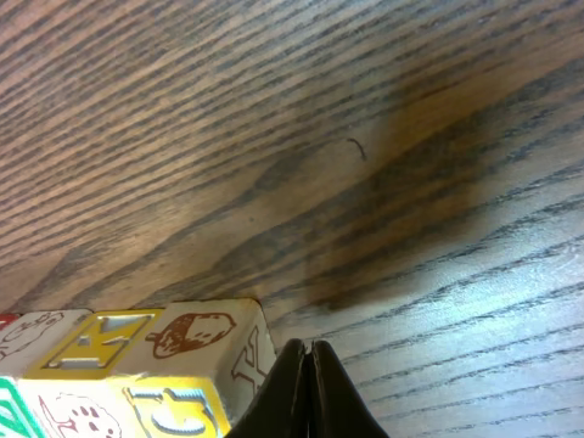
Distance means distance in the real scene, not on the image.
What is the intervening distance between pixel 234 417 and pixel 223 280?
0.036 metres

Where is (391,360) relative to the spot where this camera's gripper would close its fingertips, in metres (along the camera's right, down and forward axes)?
(0.025, 0.005, 0.015)

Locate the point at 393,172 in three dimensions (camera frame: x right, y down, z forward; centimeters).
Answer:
(2.3, -1.1, 8.9)

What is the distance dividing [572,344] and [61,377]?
128 mm

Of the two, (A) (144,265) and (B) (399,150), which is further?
(A) (144,265)

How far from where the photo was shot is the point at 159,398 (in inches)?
3.68

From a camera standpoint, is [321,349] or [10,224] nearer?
[321,349]

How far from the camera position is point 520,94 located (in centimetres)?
7.6

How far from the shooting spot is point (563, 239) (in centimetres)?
8.5

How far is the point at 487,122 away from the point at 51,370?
122 millimetres

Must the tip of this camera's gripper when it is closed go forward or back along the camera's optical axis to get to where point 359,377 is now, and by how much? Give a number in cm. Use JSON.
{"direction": "forward", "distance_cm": 2.0}

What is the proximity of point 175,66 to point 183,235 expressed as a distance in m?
0.044

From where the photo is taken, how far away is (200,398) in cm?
9.0

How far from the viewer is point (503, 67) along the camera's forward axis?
7.5 cm

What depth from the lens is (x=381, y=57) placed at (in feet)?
0.262

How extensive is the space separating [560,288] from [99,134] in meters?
0.121

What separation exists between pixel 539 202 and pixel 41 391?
5.10 inches

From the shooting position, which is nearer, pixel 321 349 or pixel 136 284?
pixel 321 349

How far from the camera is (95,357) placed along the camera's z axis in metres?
0.106

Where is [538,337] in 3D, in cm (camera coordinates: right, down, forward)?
(6.1, 3.0, 9.5)

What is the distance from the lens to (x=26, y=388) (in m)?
0.106

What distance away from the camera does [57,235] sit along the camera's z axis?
0.123m

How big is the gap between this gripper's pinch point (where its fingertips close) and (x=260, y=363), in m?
0.019

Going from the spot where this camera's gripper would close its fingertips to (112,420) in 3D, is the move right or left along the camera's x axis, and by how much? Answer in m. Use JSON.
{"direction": "left", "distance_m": 0.049}

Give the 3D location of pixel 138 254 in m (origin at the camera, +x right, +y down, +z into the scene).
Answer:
(-0.045, 0.011, 0.118)
